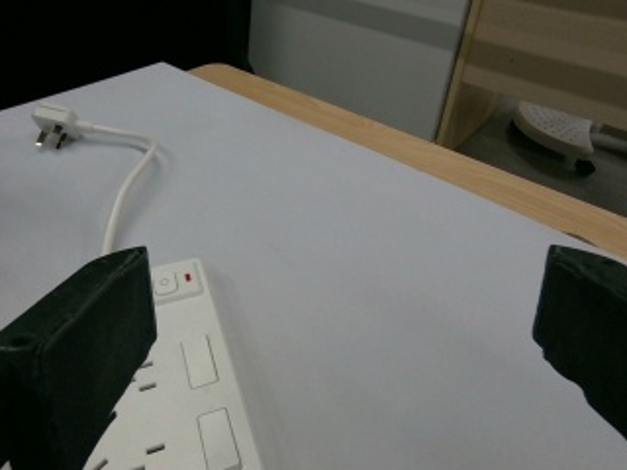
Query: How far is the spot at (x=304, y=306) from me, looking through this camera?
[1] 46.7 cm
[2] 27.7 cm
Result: [2]
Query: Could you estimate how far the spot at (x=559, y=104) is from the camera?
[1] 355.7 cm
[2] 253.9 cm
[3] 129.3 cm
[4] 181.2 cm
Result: [3]
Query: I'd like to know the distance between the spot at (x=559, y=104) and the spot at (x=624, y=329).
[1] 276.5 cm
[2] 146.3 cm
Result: [2]
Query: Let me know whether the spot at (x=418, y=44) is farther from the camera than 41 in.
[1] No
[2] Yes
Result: [2]
